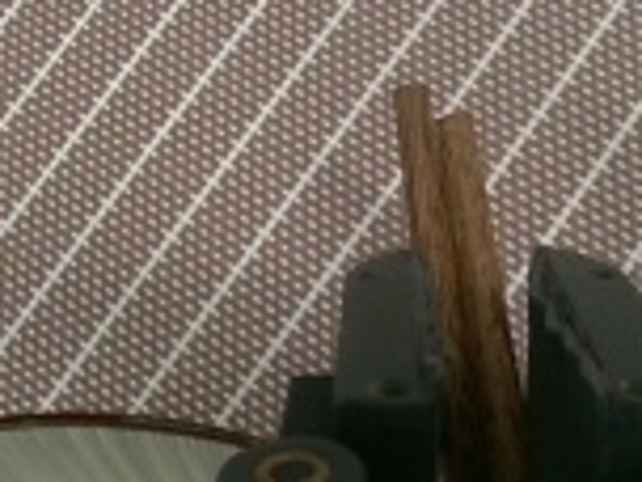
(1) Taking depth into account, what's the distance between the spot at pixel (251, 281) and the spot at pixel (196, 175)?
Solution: 21 millimetres.
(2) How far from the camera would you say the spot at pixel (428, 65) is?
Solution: 154 millimetres.
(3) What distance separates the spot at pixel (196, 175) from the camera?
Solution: 158 millimetres.
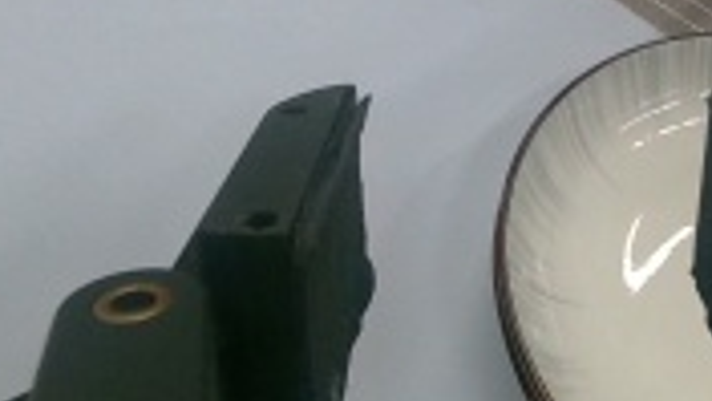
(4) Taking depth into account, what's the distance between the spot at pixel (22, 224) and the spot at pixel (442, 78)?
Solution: 142 millimetres.
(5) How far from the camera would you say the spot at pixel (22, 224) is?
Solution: 271 millimetres.
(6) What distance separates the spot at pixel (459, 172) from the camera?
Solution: 285 millimetres.
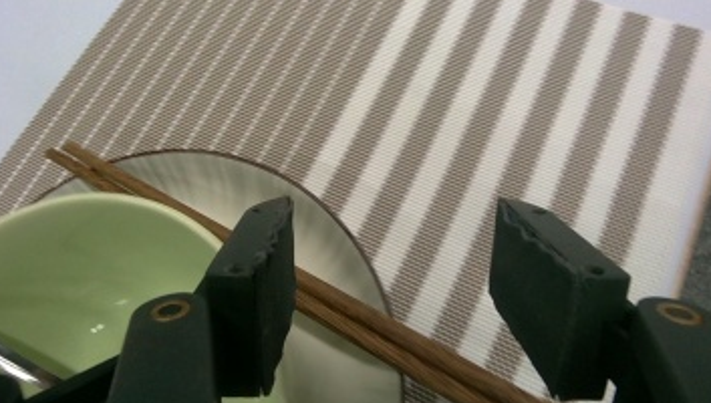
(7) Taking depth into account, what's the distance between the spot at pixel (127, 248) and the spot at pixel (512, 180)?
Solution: 154 millimetres.
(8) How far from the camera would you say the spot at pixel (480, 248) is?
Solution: 183 millimetres.
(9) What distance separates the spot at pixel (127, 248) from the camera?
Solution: 148 millimetres.
